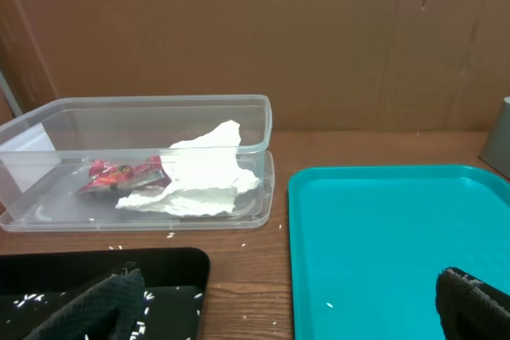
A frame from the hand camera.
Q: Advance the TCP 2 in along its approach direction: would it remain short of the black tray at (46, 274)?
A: yes
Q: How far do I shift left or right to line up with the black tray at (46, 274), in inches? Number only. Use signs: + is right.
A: -8.7
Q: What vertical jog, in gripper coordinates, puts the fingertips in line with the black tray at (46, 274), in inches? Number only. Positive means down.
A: 5.2
